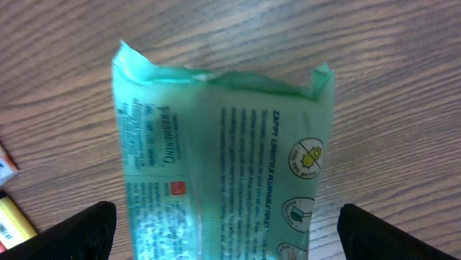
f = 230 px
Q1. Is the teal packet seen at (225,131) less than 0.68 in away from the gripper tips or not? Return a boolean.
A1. False

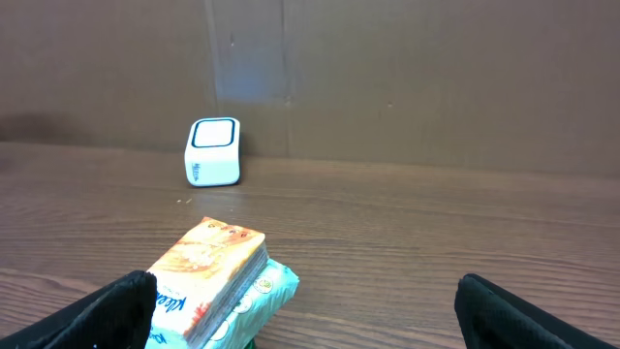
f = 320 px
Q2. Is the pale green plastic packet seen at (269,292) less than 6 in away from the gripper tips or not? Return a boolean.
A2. True

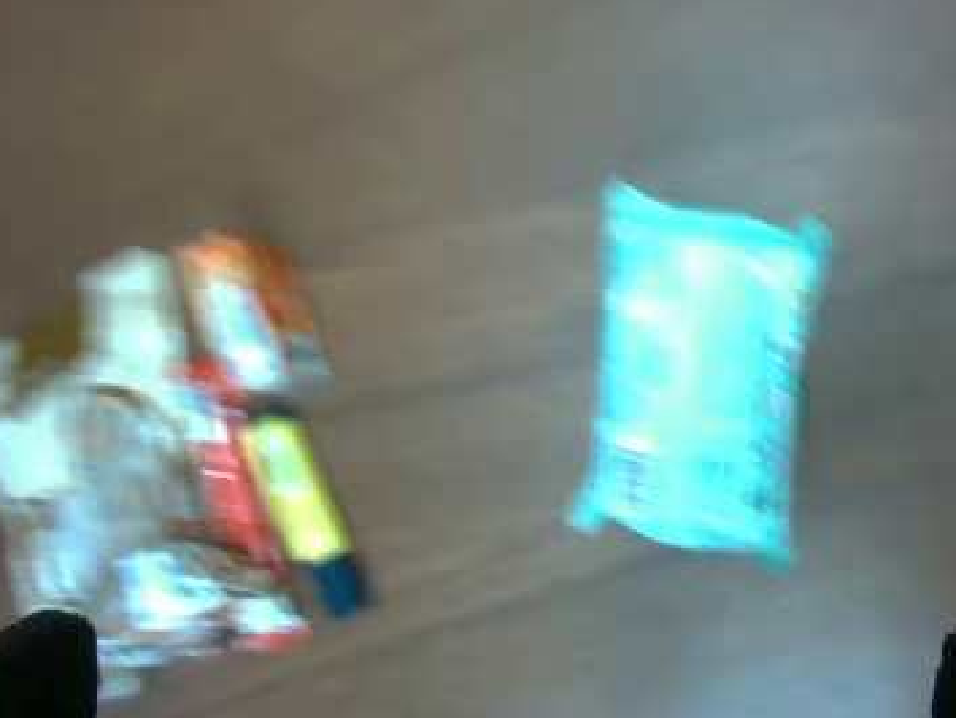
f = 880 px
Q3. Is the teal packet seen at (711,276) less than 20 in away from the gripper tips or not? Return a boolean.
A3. True

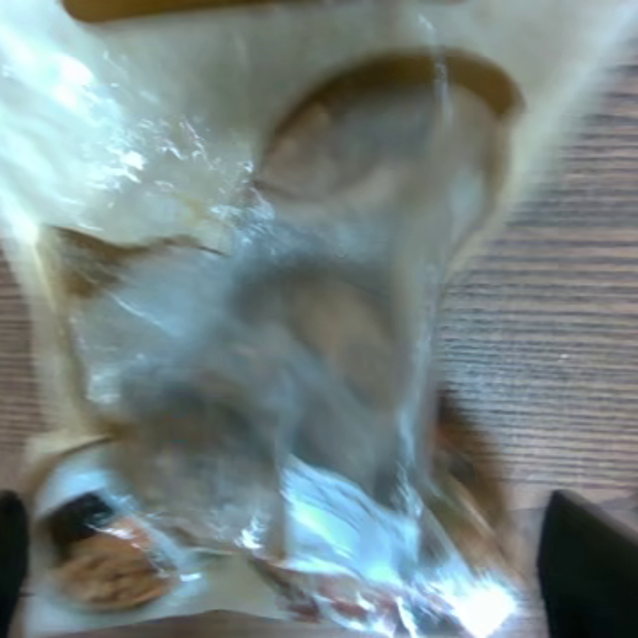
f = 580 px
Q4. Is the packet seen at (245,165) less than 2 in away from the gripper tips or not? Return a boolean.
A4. False

